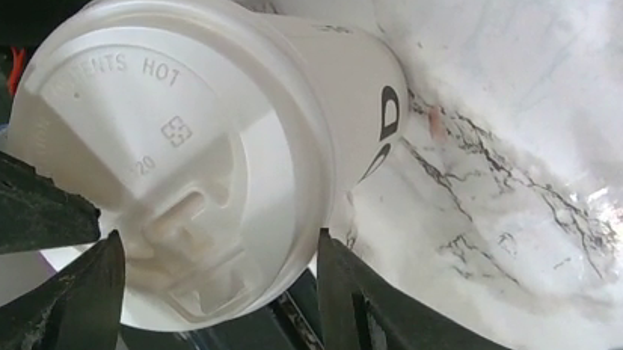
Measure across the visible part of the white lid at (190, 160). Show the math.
Real size ≈ 8.2 cm
Edge pixels: (87, 6), (278, 292)
Apparent size = √((278 - 87)² + (292 - 6)²) = 344 px
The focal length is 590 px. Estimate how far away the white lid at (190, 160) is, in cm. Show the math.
Depth = focal length · real size / apparent size = 590 · 8.2 / 344 = 14.1 cm
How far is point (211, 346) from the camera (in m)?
0.332
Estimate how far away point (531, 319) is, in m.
0.217
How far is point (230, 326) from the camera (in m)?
0.320
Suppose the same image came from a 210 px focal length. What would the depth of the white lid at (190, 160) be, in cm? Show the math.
Depth = focal length · real size / apparent size = 210 · 8.2 / 344 = 5.0 cm
